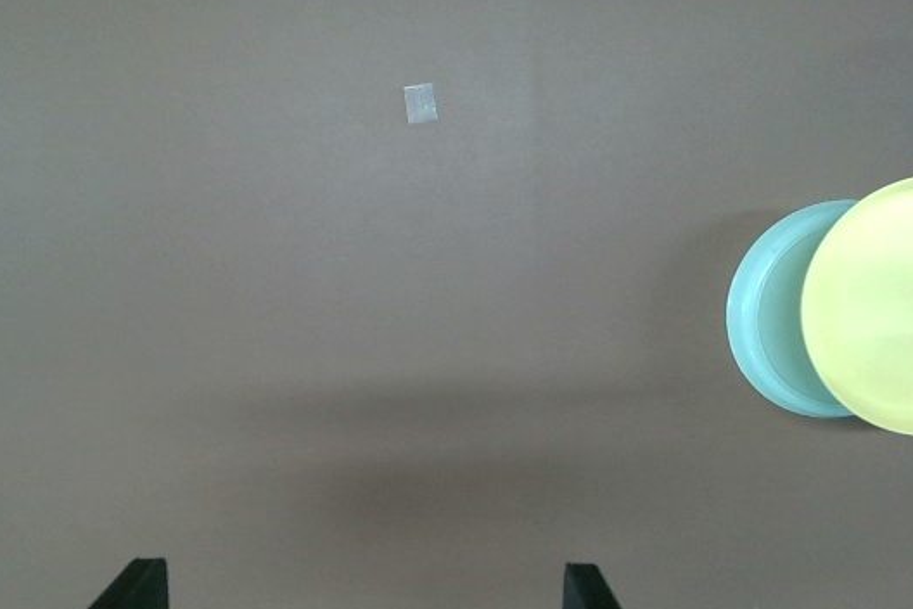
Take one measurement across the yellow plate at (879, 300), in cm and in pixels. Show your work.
Actual size ≈ 16.3 cm
Edges: (879, 191), (879, 426)
Apparent size = 426 − 191 = 235 px
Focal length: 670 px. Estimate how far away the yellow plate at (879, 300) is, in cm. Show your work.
Depth = focal length × actual size ÷ apparent size = 670 × 16.3 ÷ 235 = 46.5 cm
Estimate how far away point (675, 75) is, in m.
0.534
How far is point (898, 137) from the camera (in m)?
0.532
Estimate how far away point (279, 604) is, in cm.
60.8
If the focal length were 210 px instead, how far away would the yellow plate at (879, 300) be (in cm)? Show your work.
Depth = focal length × actual size ÷ apparent size = 210 × 16.3 ÷ 235 = 14.6 cm
